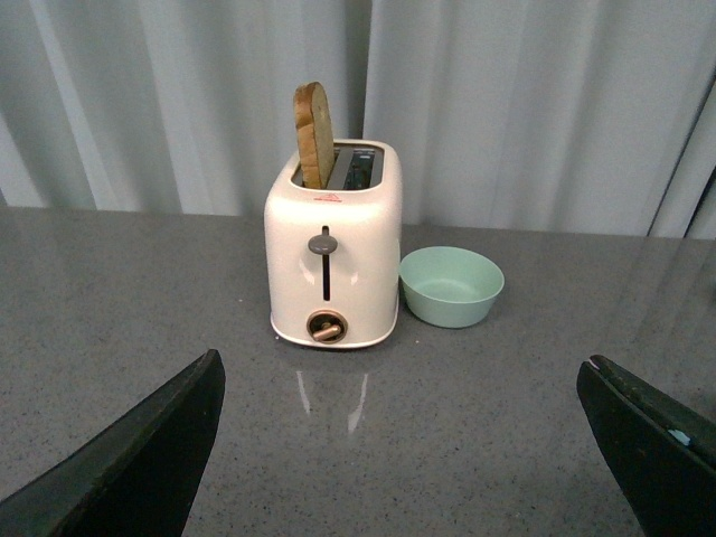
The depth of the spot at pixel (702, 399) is 0.416 m.
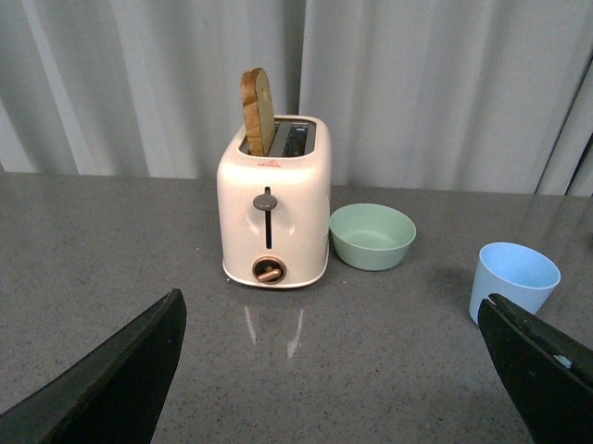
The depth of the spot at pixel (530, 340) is 0.081 m.
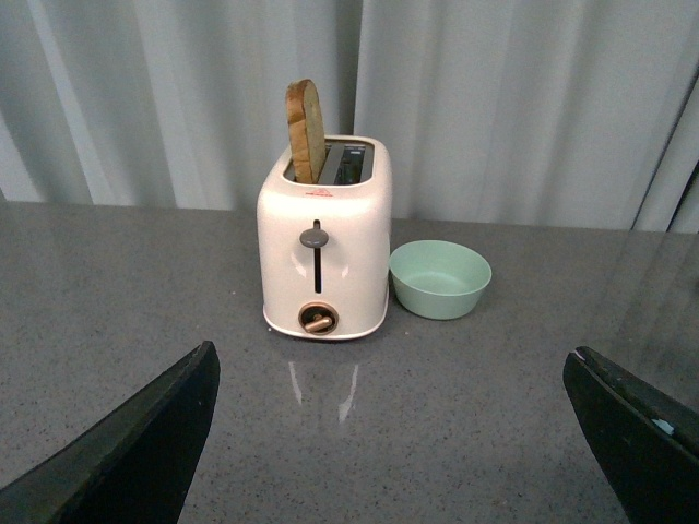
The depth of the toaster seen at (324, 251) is 0.388 m.
